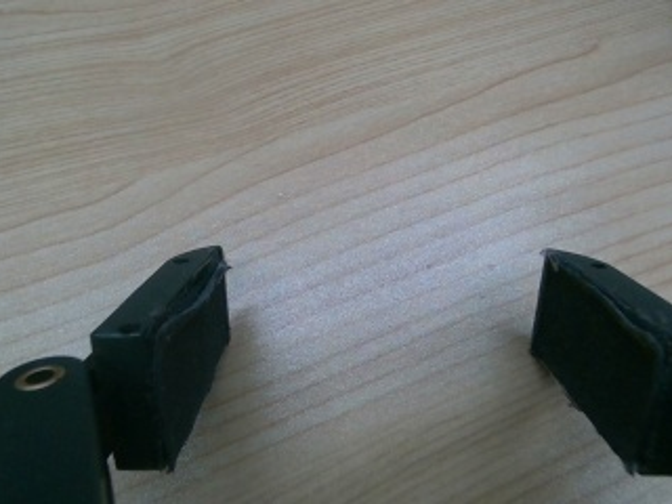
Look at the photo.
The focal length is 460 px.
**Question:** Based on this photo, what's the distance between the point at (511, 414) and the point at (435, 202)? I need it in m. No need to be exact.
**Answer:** 0.06

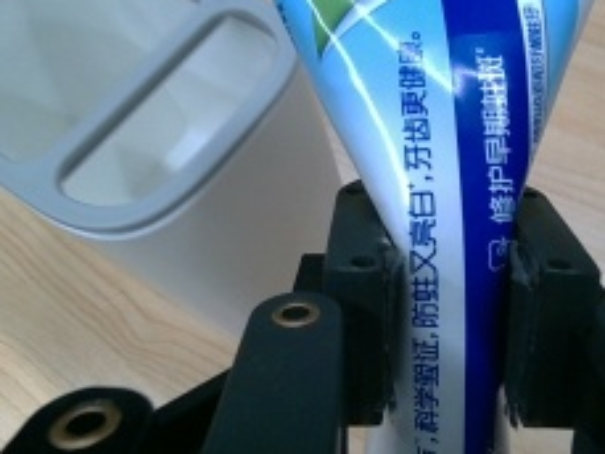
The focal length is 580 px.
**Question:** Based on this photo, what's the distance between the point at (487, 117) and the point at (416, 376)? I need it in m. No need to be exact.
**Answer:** 0.04

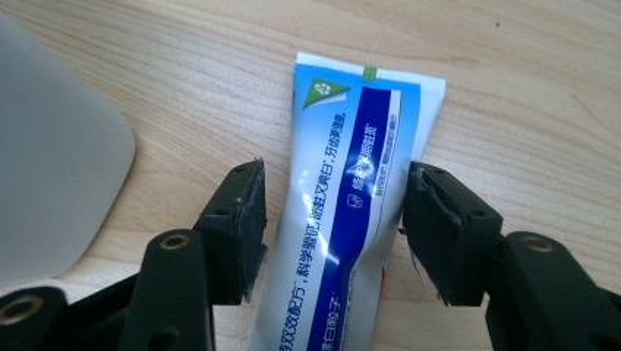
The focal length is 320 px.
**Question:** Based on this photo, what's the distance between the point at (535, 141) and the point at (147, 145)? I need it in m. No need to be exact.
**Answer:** 0.16

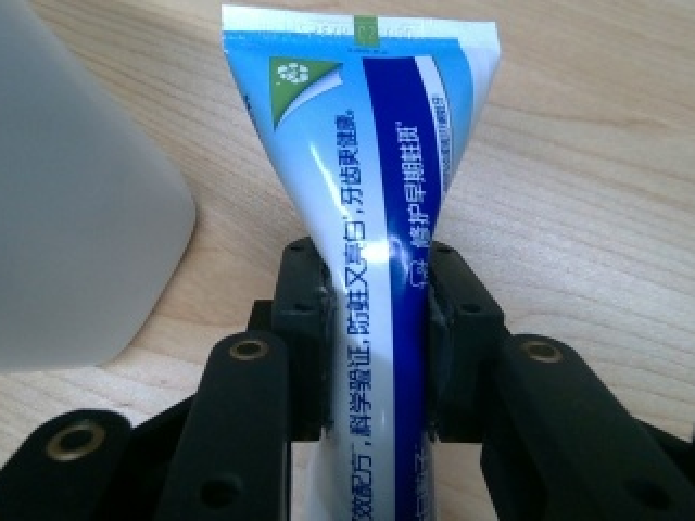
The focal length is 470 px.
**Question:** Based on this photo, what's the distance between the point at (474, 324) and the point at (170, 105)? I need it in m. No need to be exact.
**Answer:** 0.13

